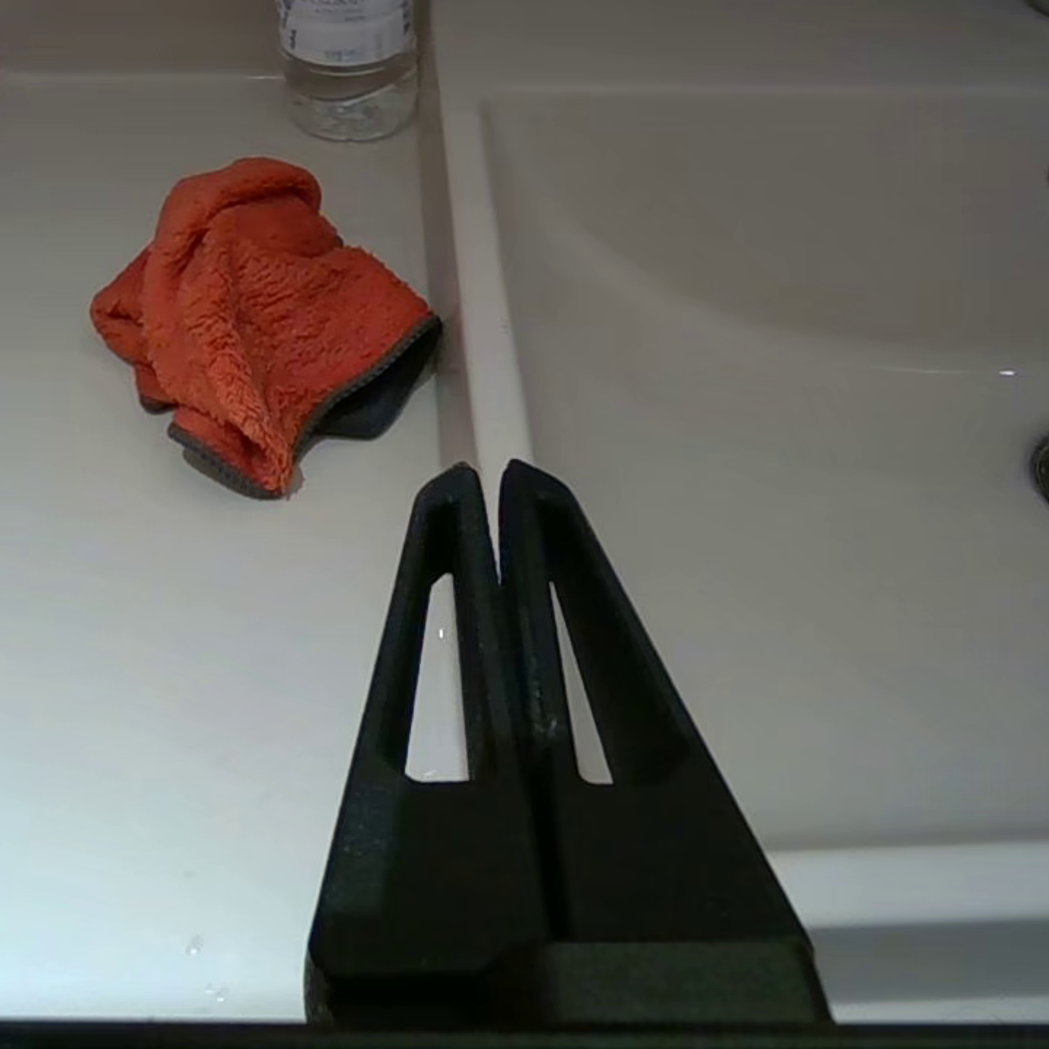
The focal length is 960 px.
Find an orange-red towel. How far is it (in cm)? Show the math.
Pixel: (261, 313)
Endpoints: (157, 216), (359, 439)
Apparent span = sqrt((359 - 157)^2 + (439 - 216)^2) = 301 px
Physical span: about 10.2 cm
Depth = focal length * physical span / apparent span = 960 * 10.2 / 301 = 32.5 cm
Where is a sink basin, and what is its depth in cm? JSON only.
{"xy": [857, 614], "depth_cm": 36.7}
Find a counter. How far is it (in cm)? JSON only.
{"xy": [26, 685], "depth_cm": 28.5}
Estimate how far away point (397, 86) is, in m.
0.46
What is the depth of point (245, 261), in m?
0.32
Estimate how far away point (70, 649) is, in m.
0.29
